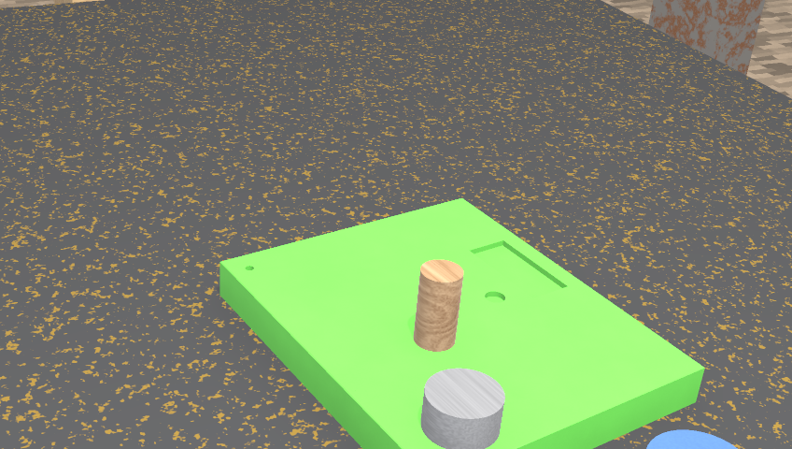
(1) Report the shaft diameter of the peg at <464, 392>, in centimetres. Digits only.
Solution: 3.7
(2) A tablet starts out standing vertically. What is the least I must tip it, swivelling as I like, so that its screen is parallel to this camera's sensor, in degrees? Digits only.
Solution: 29
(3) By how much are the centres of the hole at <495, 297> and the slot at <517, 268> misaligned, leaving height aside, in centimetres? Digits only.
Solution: 3.7
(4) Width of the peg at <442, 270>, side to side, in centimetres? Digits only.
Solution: 2.2
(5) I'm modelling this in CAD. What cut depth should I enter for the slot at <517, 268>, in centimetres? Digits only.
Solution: 0.4
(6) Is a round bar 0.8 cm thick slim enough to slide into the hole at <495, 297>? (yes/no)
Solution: Yes.
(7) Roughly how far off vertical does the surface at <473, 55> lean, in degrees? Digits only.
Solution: 90
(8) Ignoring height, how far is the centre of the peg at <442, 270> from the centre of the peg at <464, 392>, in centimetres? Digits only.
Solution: 6.9
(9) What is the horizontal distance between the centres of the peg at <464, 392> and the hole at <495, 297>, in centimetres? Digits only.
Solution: 11.6
